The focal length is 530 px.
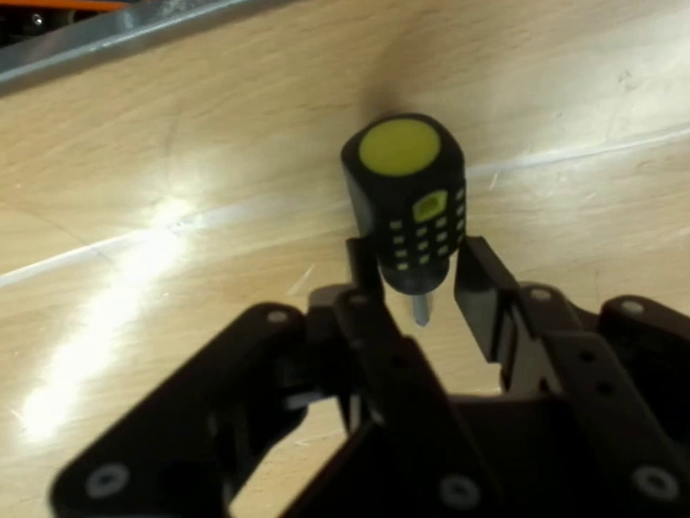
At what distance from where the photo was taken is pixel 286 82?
6.73 inches

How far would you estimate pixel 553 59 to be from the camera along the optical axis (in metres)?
0.175

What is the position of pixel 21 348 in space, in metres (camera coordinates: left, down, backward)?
(0.149, 0.041, -0.243)

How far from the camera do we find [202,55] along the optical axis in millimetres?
164

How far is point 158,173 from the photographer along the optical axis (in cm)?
18.9

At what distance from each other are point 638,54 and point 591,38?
0.063 feet

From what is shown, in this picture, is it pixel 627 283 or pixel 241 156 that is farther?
pixel 627 283

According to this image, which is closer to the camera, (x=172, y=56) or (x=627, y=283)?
(x=172, y=56)

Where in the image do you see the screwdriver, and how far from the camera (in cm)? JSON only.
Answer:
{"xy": [406, 191], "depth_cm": 14.9}

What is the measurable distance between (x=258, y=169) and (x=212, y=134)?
0.020m

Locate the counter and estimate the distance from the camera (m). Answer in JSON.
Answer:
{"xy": [243, 129], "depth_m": 0.180}

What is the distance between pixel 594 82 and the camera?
18.2 centimetres

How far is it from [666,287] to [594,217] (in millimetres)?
67

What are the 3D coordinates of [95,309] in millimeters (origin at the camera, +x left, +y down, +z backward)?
(108, 22, -230)

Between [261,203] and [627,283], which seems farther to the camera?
[627,283]

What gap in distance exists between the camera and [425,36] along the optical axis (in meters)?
0.166

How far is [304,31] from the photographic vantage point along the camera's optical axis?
16.1 cm

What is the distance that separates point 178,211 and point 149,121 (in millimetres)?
37

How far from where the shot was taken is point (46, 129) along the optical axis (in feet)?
0.576
